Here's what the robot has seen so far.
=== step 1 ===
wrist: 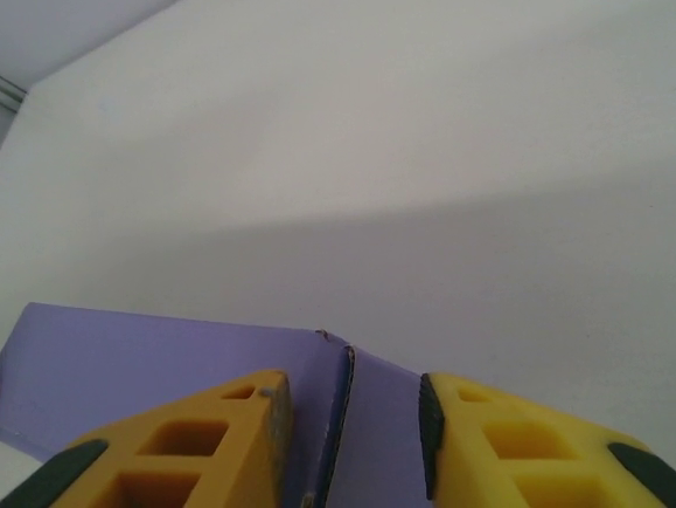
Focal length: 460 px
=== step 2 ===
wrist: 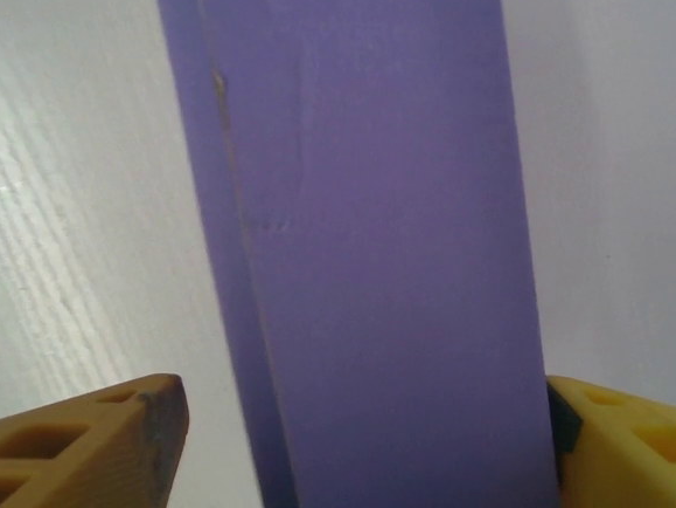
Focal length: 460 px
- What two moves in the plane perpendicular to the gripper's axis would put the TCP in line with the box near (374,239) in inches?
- Right 0.1 inches, up 1.7 inches
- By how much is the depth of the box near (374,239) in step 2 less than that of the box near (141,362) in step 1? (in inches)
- 2.7 inches
